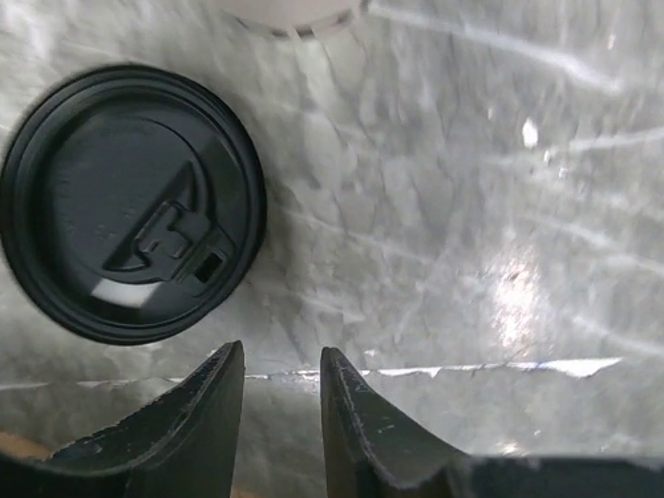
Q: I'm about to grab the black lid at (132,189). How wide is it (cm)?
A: around 9.5 cm
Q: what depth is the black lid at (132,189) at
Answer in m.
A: around 0.186 m
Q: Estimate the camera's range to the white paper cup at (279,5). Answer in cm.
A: around 17.8 cm
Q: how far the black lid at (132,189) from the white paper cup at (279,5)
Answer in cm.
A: around 8.2 cm
